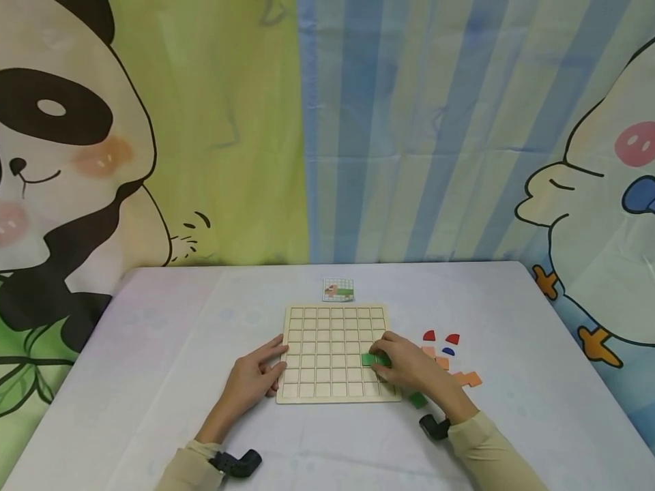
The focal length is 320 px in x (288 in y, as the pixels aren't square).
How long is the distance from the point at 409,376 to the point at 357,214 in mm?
362

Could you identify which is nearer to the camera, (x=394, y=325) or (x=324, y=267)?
(x=394, y=325)

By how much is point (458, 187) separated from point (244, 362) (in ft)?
1.875

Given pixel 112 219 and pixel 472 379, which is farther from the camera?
pixel 112 219

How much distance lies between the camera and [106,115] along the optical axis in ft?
1.784

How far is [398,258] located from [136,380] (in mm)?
622

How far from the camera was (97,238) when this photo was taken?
2.093 feet

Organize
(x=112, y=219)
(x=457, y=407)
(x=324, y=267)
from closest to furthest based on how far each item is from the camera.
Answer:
1. (x=457, y=407)
2. (x=112, y=219)
3. (x=324, y=267)

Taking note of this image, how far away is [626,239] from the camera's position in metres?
0.579

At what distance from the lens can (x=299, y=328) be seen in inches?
26.27

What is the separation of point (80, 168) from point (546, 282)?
1.015 m

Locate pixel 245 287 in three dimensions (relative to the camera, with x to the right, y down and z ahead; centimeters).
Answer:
(-19.1, 10.8, 75.5)

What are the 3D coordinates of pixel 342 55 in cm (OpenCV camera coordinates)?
(2.2, -30.7, 46.4)

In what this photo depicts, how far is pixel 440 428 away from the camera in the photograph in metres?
0.487

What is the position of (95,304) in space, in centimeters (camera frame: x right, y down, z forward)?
(-46.6, 13.3, 66.8)

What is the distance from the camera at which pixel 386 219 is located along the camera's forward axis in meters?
0.720

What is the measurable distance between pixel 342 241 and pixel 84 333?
1.815ft

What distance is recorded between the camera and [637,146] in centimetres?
56.8

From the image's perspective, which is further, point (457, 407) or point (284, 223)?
point (284, 223)

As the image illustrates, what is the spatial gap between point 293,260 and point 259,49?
0.490 metres

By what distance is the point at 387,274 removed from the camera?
0.797 metres

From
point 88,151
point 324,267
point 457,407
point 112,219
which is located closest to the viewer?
point 457,407

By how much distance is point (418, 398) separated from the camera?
564mm
